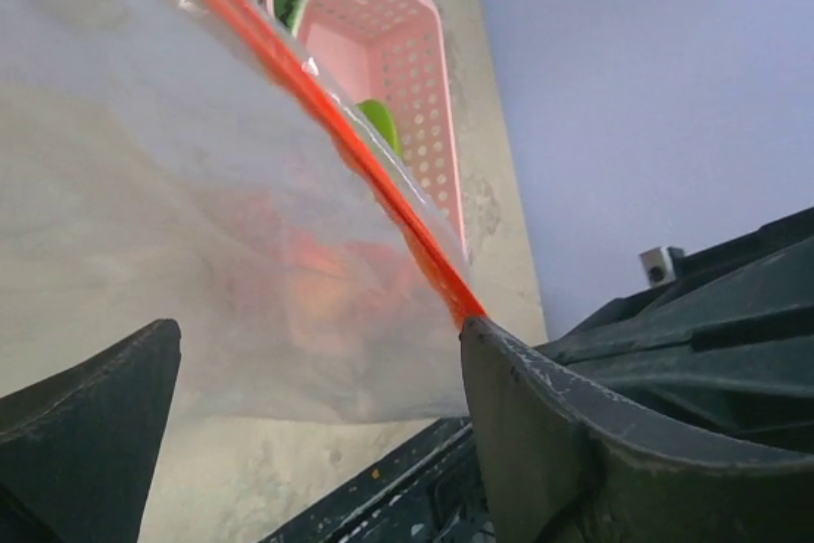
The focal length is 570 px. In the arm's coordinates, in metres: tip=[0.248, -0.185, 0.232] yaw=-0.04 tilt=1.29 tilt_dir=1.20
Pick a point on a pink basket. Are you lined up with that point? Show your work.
Pink basket: pixel (380, 43)
Where the gripper would land if lowered vertically: (4, 367)
Offset right in the image ≈ 0.265 m
Offset up in the image ≈ 0.315 m
Image right, in the arm's axes = (cos(yaw), sin(yaw)) = (cos(-0.04), sin(-0.04)) = (0.999, -0.040)
Image up, in the arm's axes = (-sin(yaw), cos(yaw)) = (0.040, 0.999)
Move = offset right × image right + offset up × image up = 0.265 × (0.999, -0.040) + 0.315 × (0.040, 0.999) = (0.277, 0.304) m
New position = tip + move = (0.248, -0.185) + (0.277, 0.304) = (0.525, 0.119) m
Distance to move = √(0.277² + 0.304²) = 0.411 m
Lined up (within 0.02 m)? 0.411 ≥ 0.02, so no
